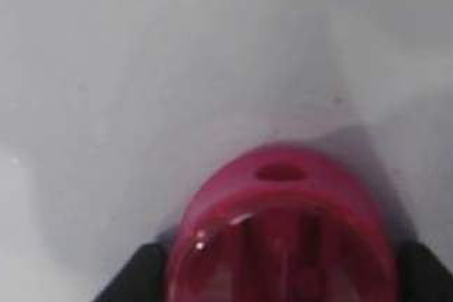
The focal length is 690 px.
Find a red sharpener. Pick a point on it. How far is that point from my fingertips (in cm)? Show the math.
Where the fingertips would meet: pixel (277, 263), depth ≈ 12.1 cm
Red sharpener: pixel (281, 294), depth ≈ 10.4 cm
Forward = object depth - fingertip depth = 10.4 - 12.1 = -1.7 cm
Right of the fingertips ≈ 0.1 cm
Down from the fingertips ≈ 0.1 cm
Total distance = sqrt(forward^2 + right^2 + down^2) = sqrt((-1.7)^2 + 0.1^2 + 0.1^2) = 1.7 cm
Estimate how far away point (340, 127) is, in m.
0.111
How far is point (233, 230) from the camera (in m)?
0.101
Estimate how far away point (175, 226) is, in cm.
11.8
